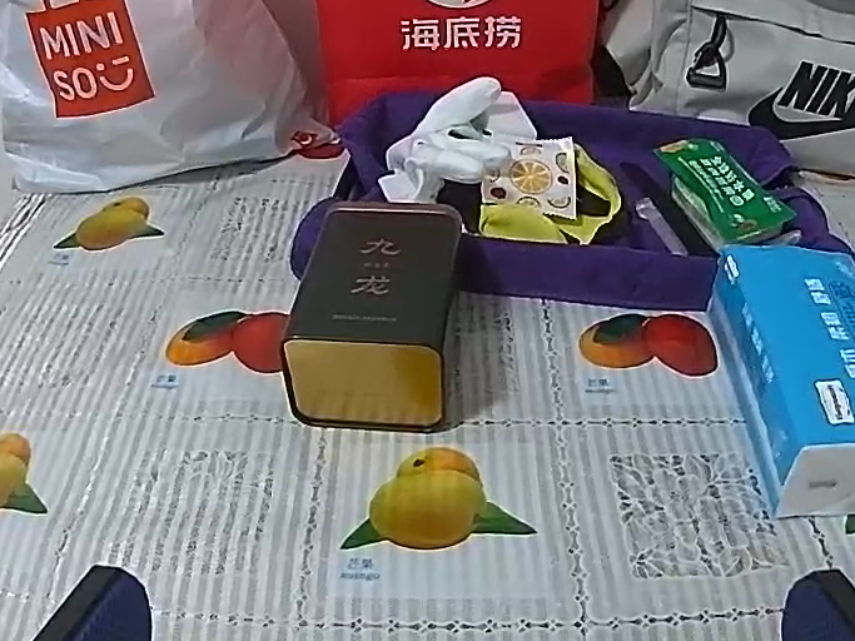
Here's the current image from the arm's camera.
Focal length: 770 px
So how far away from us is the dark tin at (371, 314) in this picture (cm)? 36.8
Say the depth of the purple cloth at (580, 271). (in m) 0.463
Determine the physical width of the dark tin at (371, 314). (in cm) 7.8
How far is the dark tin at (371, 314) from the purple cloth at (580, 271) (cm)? 15.2
